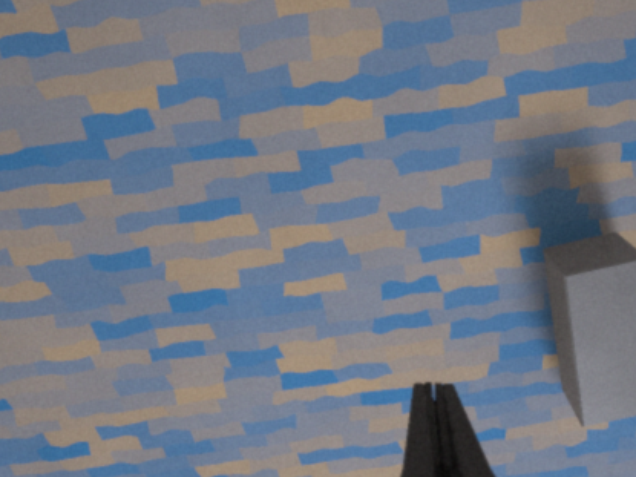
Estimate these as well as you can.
Input: Say how far the spot at (x=570, y=298) is from the block @ (x=601, y=327). Answer in a sentence.
Output: That's roughly 2.2 cm.
Input: Depth reading at the block @ (x=601, y=327)? Answer in a sentence.
Output: It's 24.5 cm away.
Input: What's the spatial distance between the spot at (x=120, y=394) and the spot at (x=471, y=0)? Answer in a sentence.
Output: I'd say 26.1 cm.
Input: Range to the spot at (x=120, y=394)? Answer in a sentence.
Output: I'd say 32.0 cm.
